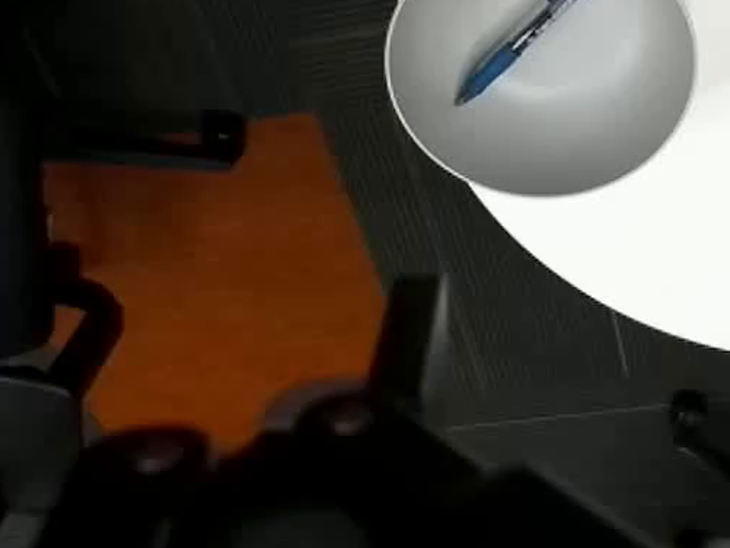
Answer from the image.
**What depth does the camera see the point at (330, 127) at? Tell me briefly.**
Its depth is about 1.52 m.

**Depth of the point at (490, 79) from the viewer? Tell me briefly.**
Roughly 0.59 m from the viewpoint.

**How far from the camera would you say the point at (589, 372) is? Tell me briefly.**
I'd say 1.72 m.

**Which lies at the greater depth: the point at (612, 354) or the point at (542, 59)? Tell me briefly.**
I'd go with the point at (612, 354).

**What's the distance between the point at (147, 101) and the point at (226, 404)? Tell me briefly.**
Around 0.58 m, point to point.

